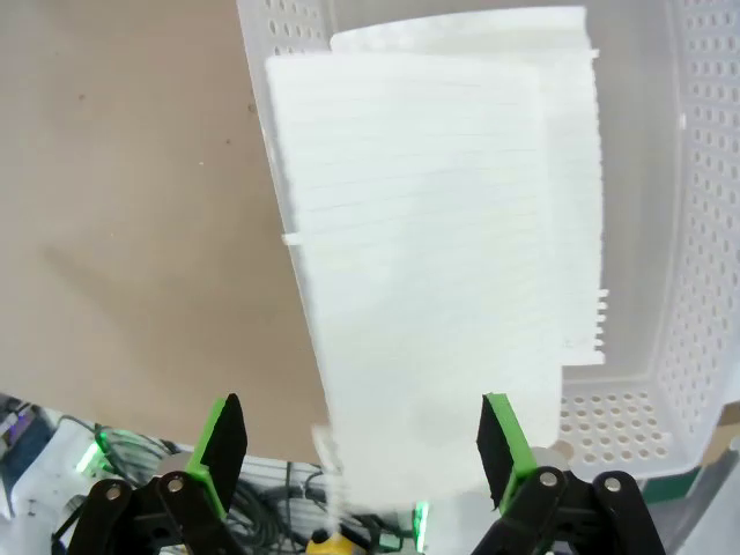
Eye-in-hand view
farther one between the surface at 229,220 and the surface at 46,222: the surface at 46,222
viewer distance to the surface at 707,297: 17.2 centimetres
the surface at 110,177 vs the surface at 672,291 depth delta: 5.3 centimetres
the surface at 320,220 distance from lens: 16.9 centimetres
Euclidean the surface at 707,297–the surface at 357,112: 19.9 centimetres
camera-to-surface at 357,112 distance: 15.9 centimetres
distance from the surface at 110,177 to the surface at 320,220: 20.4 centimetres
